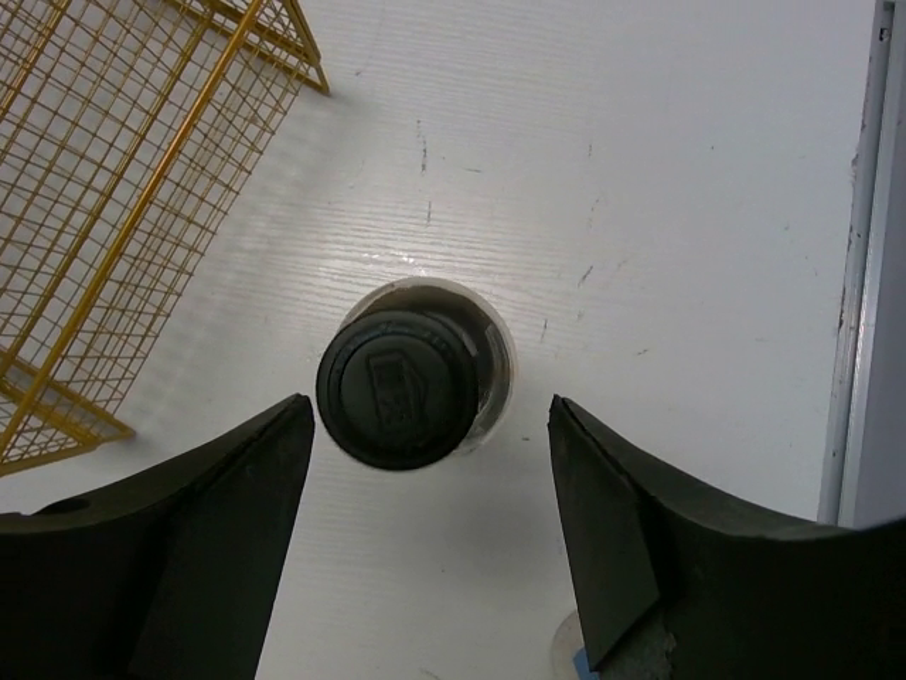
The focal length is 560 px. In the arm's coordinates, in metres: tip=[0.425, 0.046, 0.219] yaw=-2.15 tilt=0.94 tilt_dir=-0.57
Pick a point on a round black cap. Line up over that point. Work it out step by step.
Round black cap: pixel (398, 378)
Going straight down, the gripper lands at: (429, 410)
Error right in the picture ≈ -0.003 m
Error up in the picture ≈ 0.009 m
Picture right, in the arm's axes = (cos(yaw), sin(yaw)) = (cos(-2.15), sin(-2.15)) = (-0.547, -0.837)
Picture up, in the arm's axes = (-sin(yaw), cos(yaw)) = (0.837, -0.547)
Move = error right × picture right + error up × picture up = -0.003 × (-0.547, -0.837) + 0.009 × (0.837, -0.547) = (0.009, -0.002) m
Target = tip + move = (0.425, 0.046) + (0.009, -0.002) = (0.434, 0.044) m
Distance to move = √(0.009² + (-0.002)²) = 0.009 m
Lined up before the move (within 0.02 m)? 0.009 < 0.02, so yes
